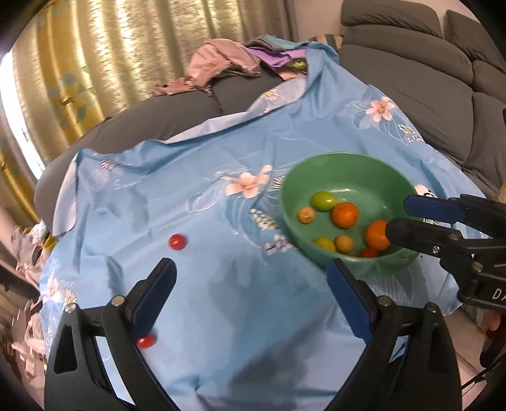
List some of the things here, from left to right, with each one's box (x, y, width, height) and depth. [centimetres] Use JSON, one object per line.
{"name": "red cherry tomato", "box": [136, 333, 20, 16], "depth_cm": 18.2}
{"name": "pink cloth", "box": [153, 39, 108, 56], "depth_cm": 49.7}
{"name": "red cherry tomato", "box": [168, 234, 19, 16], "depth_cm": 29.8}
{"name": "purple cloth", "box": [247, 46, 60, 22], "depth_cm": 54.4}
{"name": "pink cloth", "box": [273, 66, 33, 15], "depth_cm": 61.2}
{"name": "green bowl", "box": [281, 152, 140, 126], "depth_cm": 28.0}
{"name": "small yellow-brown fruit", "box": [297, 206, 18, 18], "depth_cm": 28.8}
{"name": "green lime", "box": [310, 191, 28, 21], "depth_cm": 29.5}
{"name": "green lime", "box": [313, 237, 23, 16], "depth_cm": 23.6}
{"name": "orange tangerine", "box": [330, 202, 29, 27], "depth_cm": 25.9}
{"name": "small yellow-brown fruit", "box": [335, 235, 19, 19], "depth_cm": 23.5}
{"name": "red cherry tomato", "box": [358, 247, 21, 11], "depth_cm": 22.2}
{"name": "orange tangerine", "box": [364, 219, 27, 33], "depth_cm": 22.2}

